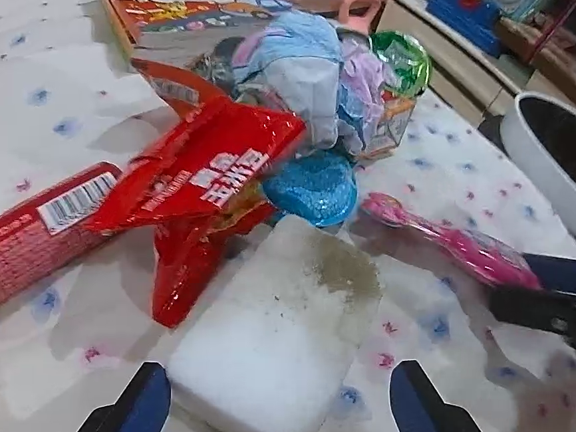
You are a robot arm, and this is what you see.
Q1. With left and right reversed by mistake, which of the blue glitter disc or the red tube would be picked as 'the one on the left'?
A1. the blue glitter disc

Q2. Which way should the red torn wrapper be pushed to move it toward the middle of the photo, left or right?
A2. right

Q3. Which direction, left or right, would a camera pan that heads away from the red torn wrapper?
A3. right

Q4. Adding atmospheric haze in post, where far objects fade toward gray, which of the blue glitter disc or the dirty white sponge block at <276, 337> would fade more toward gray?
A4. the blue glitter disc

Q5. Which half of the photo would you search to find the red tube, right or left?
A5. left

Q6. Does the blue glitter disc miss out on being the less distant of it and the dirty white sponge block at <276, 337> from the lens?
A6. yes

